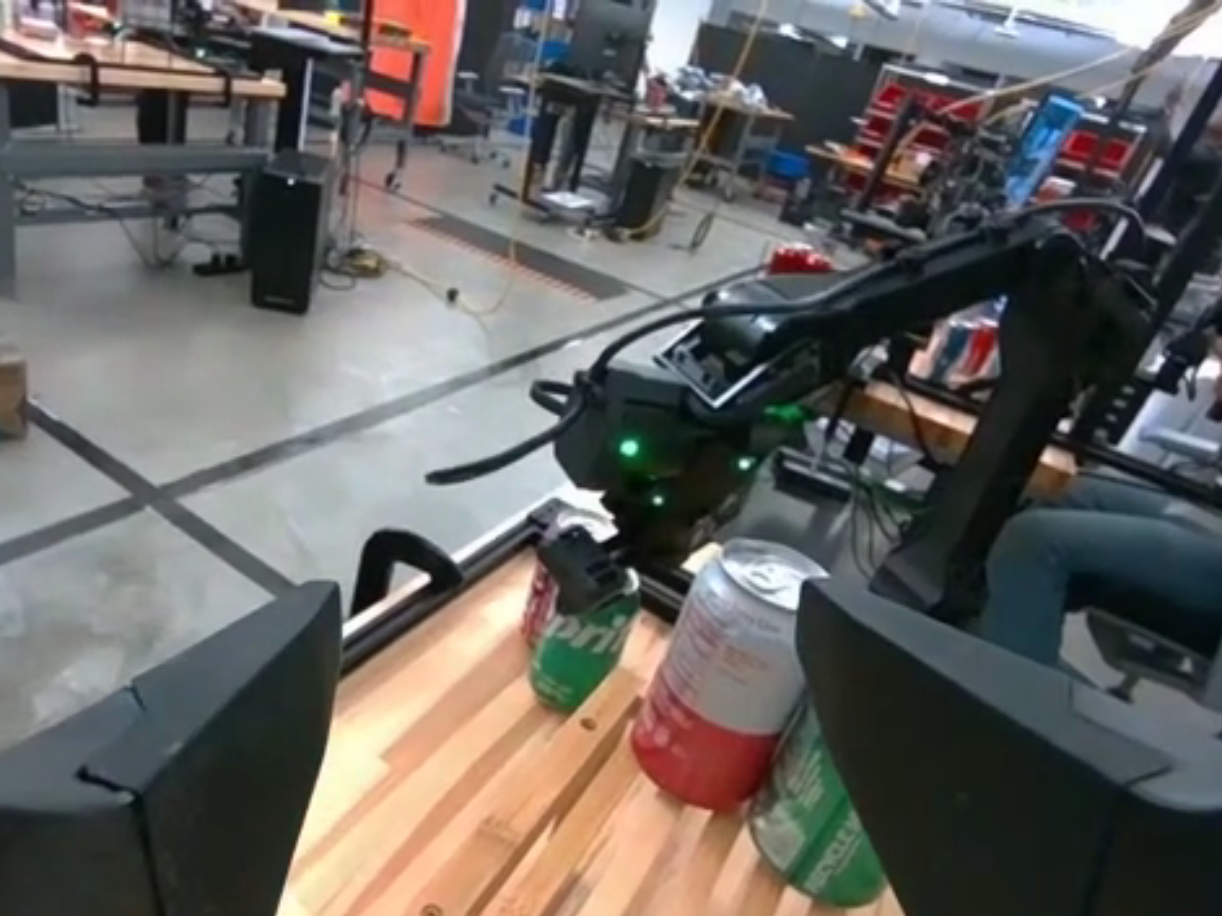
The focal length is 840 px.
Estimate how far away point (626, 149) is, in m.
5.663
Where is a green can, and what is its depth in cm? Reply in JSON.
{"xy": [574, 660], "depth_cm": 66.0}
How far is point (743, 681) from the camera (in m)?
0.365
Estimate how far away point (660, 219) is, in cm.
584.2
